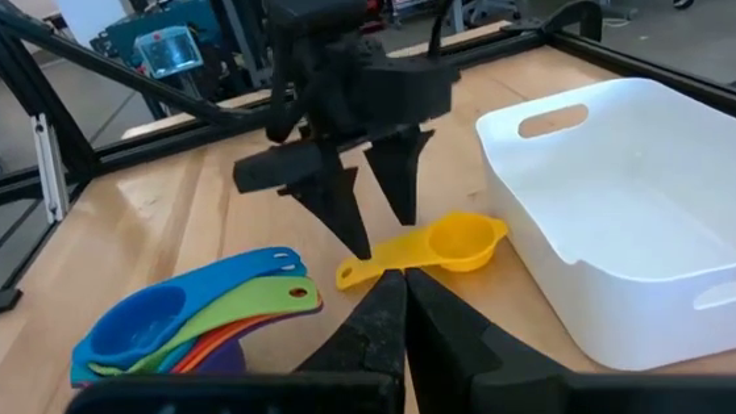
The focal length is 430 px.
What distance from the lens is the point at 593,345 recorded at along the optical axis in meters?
0.228

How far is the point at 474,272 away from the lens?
307mm

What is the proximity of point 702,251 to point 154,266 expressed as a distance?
1.436ft

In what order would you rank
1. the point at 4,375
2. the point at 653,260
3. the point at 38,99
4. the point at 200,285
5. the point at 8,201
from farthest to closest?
the point at 8,201 → the point at 38,99 → the point at 4,375 → the point at 653,260 → the point at 200,285

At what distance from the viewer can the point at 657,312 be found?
0.645 ft

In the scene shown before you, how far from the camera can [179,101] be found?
591 mm

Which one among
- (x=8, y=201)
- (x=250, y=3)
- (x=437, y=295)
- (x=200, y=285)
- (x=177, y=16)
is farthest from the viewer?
(x=250, y=3)

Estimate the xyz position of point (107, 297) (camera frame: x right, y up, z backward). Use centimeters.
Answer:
(-23.5, -8.2, -37.6)

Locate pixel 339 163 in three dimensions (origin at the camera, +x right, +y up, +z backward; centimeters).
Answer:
(-1.8, 2.7, -26.7)

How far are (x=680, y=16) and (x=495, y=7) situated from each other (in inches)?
47.99

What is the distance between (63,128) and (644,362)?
68.5cm

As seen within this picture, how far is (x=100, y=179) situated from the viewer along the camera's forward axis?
1.967ft

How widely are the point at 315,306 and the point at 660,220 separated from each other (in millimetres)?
254

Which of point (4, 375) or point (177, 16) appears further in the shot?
point (177, 16)

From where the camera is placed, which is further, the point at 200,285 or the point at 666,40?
the point at 666,40

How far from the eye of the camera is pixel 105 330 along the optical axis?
0.773 ft

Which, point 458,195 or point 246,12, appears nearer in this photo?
point 458,195

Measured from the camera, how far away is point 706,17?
259.2 centimetres

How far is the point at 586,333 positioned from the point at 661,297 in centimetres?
4.8

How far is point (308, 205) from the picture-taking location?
29.7cm

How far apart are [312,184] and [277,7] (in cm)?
10.7

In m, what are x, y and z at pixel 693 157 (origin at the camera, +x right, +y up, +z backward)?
(0.221, 0.034, -0.294)

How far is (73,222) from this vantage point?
509mm
